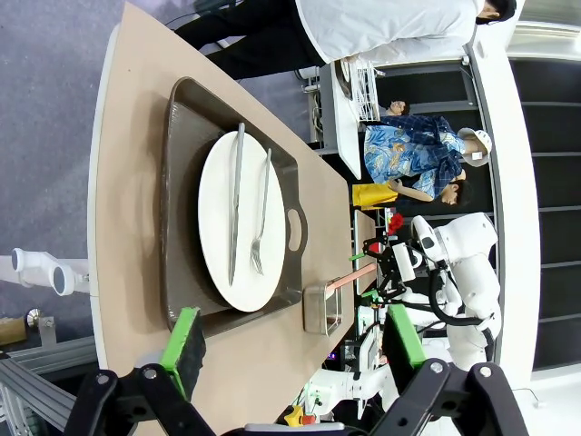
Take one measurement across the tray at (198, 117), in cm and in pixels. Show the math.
Physical span: about 28.6 cm
Edges: (234, 109), (234, 327)
Span in the image = 327 - 109 = 218 px
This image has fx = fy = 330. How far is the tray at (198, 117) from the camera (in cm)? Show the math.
Depth = focal length * physical span / span in the image = 330 * 28.6 / 218 = 43.3 cm
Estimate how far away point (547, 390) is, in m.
3.092
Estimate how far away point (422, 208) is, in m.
4.518
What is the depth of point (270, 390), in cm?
53.9
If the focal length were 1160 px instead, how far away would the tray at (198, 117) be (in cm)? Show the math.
Depth = focal length * physical span / span in the image = 1160 * 28.6 / 218 = 152.2 cm
